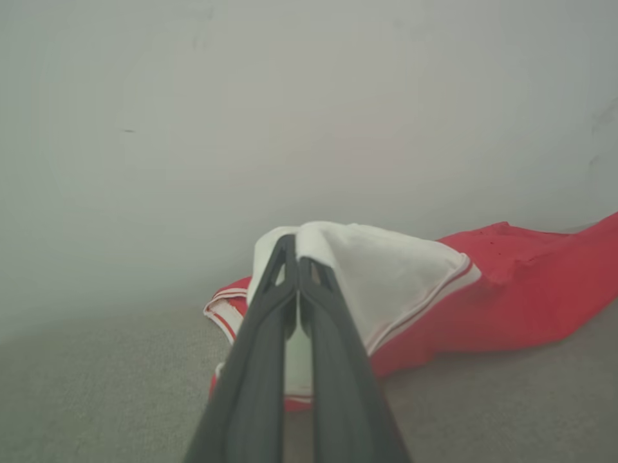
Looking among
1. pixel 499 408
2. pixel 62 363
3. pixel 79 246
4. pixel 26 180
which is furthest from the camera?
pixel 79 246

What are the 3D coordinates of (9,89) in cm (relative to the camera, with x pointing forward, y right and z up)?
(34.9, -35.5, 16.9)

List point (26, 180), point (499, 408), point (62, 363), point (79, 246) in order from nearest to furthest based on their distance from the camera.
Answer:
point (499, 408)
point (62, 363)
point (26, 180)
point (79, 246)

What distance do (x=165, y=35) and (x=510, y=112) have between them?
0.522m

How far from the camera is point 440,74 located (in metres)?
0.448

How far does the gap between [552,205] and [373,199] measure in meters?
0.391

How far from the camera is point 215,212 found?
1.554ft

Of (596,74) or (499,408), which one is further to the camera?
(596,74)

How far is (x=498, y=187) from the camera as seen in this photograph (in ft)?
1.847

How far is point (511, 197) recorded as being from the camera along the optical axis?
57.9 centimetres

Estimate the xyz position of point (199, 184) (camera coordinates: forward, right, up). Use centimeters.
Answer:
(44.9, -15.6, 6.8)

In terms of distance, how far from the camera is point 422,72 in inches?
17.40

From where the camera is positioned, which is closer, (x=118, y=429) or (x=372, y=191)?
(x=118, y=429)

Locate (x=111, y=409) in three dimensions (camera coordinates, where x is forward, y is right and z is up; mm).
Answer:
(240, -152, -138)

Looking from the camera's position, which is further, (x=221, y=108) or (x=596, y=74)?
(x=596, y=74)

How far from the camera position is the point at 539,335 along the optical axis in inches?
10.54

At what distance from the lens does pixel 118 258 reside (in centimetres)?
47.5

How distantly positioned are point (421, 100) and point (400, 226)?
20.9 cm

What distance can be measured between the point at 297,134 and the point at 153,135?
192 mm

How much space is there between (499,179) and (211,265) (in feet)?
1.728

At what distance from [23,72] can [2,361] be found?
0.320 meters

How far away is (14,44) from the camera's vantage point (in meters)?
0.331

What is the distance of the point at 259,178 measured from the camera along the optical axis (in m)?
0.463
